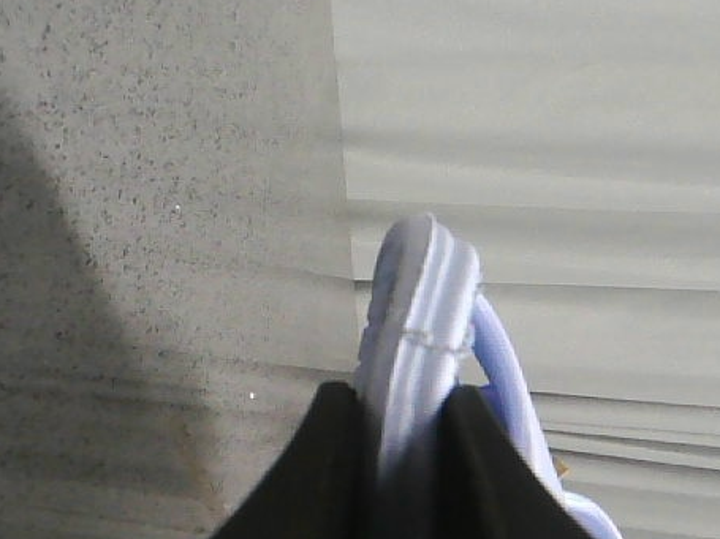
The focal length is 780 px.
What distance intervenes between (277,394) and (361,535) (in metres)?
0.467

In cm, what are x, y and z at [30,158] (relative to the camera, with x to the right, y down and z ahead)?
(-9.7, -3.3, 23.6)

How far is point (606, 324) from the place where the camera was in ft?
2.819

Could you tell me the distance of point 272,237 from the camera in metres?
0.509

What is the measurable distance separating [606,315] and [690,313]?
86mm

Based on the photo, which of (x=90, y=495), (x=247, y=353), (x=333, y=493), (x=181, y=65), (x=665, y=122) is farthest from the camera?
(x=665, y=122)

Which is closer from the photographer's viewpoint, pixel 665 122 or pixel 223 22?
pixel 223 22

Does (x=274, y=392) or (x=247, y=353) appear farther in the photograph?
(x=274, y=392)

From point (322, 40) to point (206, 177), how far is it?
246 millimetres

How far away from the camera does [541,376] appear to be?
95.0cm

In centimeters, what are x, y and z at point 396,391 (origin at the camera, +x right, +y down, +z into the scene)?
(0.5, 1.6, 10.3)

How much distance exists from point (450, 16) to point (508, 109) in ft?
0.371

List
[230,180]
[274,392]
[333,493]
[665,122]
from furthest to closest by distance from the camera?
[665,122], [274,392], [230,180], [333,493]

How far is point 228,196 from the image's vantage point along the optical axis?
41.3cm

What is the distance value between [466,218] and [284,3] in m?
0.357

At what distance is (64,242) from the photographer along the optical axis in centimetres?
26.0

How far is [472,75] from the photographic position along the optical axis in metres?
0.654

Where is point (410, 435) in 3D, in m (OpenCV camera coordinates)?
(0.007, 0.021, 0.103)

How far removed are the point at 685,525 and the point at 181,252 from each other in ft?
3.501

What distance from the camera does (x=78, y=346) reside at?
0.909 ft

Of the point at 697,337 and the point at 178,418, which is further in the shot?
the point at 697,337

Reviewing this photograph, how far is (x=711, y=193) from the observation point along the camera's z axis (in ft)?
2.298

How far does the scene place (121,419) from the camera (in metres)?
0.318
